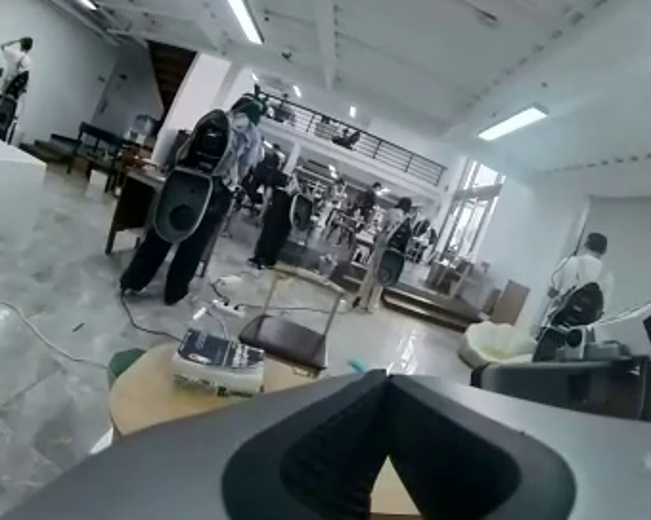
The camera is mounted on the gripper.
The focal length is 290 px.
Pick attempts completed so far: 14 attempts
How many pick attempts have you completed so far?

14 attempts

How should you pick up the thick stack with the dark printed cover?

Grip both sides and keep it level

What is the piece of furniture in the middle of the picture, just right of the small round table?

A chair

Please tell me the depth of the table near [150, 394] as seen from the camera. Report lengths in centimeters.

71

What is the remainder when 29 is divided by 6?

The remainder is 5, because 6 times 4 is 24 and 29 minus 24 is 5.

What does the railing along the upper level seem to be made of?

The railing seems to be made of dark metal.

